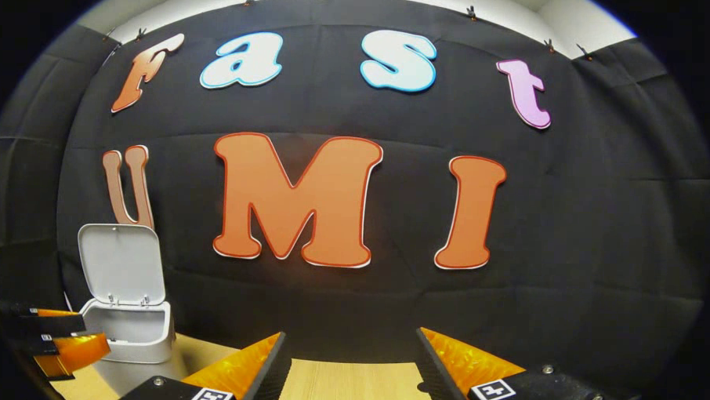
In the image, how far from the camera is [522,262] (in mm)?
575

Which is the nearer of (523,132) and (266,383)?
(266,383)

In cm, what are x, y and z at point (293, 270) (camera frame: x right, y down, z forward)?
(-14.1, 18.3, 53.9)

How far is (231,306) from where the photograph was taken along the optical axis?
0.537 metres

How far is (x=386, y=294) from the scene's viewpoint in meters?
0.555

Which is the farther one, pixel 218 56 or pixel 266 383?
pixel 218 56

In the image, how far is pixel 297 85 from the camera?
524mm

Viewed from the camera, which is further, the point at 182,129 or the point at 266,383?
the point at 182,129

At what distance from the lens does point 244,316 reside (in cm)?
54.1

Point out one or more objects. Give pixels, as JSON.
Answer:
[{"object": "bin", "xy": [131, 326]}]

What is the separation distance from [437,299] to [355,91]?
23.89 inches

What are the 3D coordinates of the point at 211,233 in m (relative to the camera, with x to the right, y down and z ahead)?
(-0.342, 0.083, 0.522)

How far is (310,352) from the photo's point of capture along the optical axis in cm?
55.6

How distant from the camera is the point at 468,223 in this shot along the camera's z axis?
557 millimetres

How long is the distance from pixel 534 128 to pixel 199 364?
123.5 centimetres

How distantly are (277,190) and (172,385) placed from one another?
49.8 cm

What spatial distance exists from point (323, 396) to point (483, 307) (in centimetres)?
50.8

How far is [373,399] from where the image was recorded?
42.2cm
